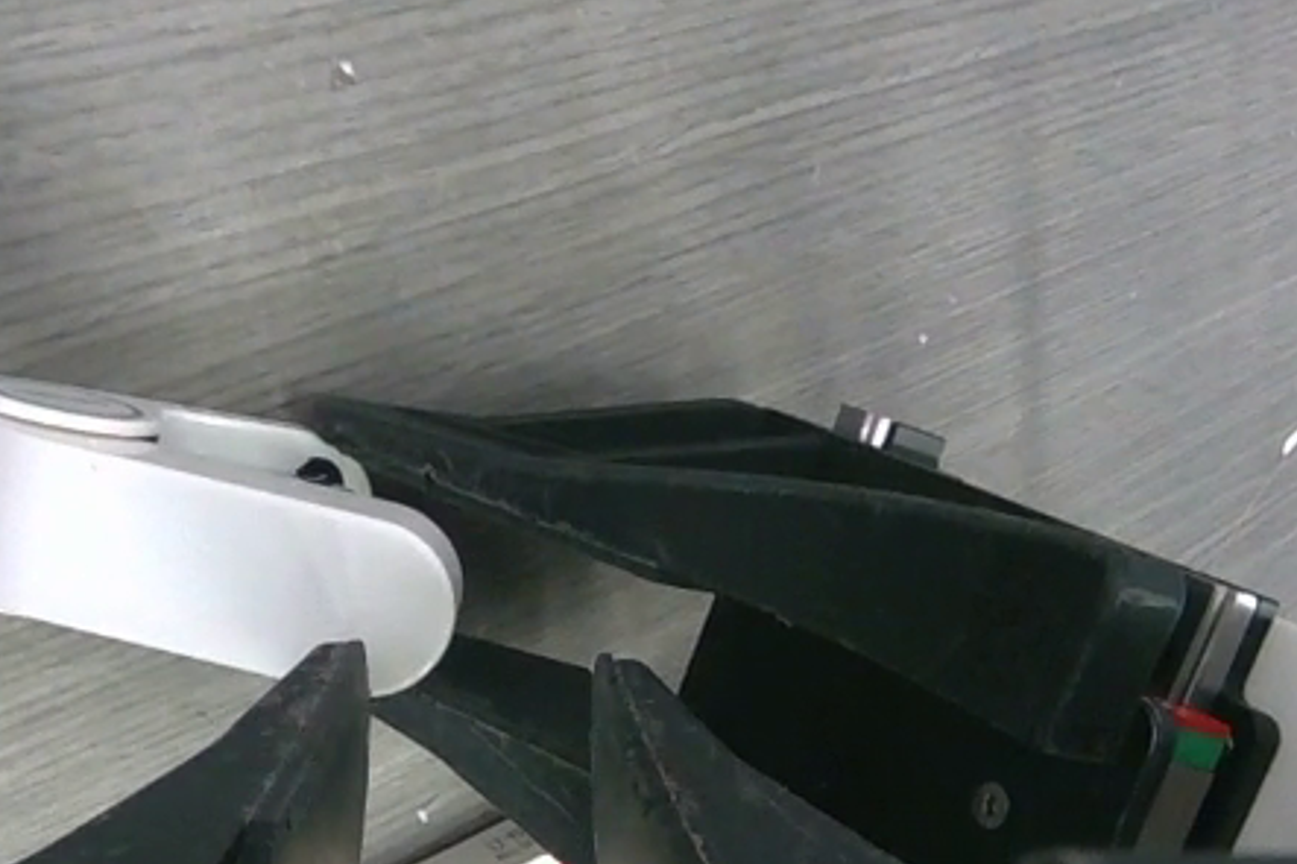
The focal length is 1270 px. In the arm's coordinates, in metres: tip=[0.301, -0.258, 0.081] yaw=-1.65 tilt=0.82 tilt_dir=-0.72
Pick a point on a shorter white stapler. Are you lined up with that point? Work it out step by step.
Shorter white stapler: pixel (162, 525)
Spot straight below the gripper: (374, 616)
Error right in the image ≈ -0.023 m
Error up in the image ≈ 0.013 m
Image right, in the arm's axes = (cos(yaw), sin(yaw)) = (cos(-1.65), sin(-1.65)) = (-0.079, -0.997)
Image up, in the arm's axes = (-sin(yaw), cos(yaw)) = (0.997, -0.079)
Move = error right × image right + error up × image up = -0.023 × (-0.079, -0.997) + 0.013 × (0.997, -0.079) = (0.015, 0.022) m
Goal = tip + move = (0.301, -0.258) + (0.015, 0.022) = (0.316, -0.236) m
Length of the move = √(0.015² + 0.022²) = 0.027 m
Lined up (within 0.02 m)? 0.027 ≥ 0.02, so no
